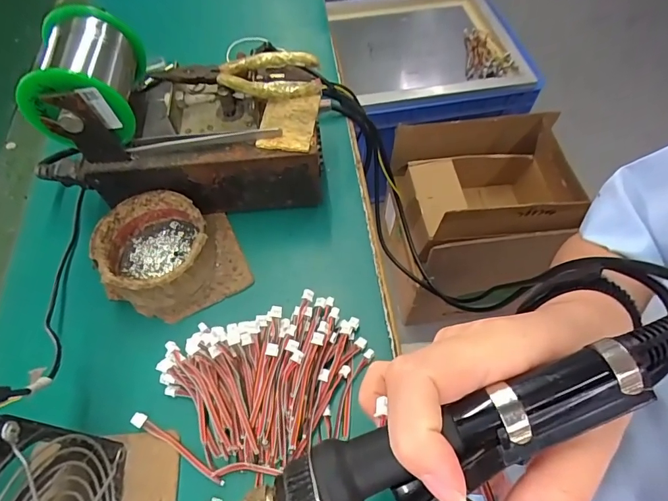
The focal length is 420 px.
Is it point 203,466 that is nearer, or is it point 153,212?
point 203,466

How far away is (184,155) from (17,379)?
0.206 meters

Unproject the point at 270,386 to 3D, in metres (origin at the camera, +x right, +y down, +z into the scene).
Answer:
(-0.043, 0.091, 0.282)

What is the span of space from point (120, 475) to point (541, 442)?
25.7cm

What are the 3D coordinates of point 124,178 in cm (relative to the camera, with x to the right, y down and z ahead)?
(-16.2, -5.5, 32.5)

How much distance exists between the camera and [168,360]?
294mm

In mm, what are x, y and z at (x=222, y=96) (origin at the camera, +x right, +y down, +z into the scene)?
(-85, -118, 324)

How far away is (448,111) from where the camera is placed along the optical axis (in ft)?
3.388

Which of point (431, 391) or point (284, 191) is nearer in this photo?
point (431, 391)

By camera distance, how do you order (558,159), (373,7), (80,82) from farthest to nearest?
(373,7), (558,159), (80,82)

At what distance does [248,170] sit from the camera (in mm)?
329

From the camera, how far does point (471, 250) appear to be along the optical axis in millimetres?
786

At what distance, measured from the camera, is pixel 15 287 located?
34.6cm

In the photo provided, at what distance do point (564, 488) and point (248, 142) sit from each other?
0.936 ft

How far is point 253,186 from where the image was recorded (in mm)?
345

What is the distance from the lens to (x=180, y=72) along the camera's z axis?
0.319m

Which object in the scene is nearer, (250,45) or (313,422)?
(313,422)

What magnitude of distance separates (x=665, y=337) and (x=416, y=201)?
2.596ft

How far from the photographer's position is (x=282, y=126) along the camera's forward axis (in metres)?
0.329

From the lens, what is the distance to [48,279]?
1.142 feet

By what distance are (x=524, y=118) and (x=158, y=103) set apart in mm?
861

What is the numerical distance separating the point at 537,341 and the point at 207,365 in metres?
0.221

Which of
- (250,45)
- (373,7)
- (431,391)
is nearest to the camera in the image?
(431,391)
